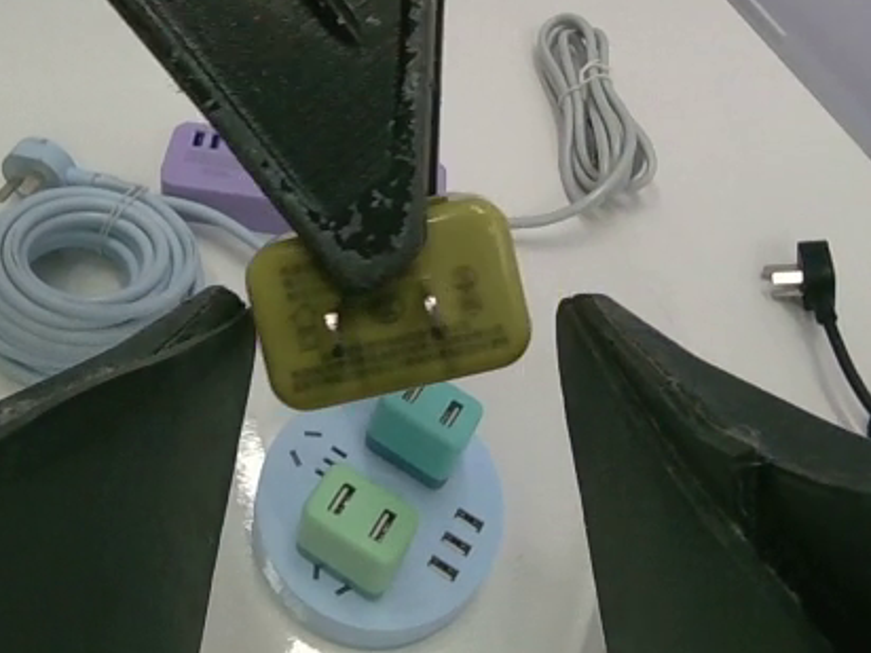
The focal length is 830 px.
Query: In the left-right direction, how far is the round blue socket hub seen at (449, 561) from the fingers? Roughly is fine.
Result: 16 mm right
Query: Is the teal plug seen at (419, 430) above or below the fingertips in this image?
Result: Below
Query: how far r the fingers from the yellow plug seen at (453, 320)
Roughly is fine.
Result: 27 mm
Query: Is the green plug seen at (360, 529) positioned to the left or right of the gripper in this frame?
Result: Left
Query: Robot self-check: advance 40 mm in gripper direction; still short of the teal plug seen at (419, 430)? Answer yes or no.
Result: Yes
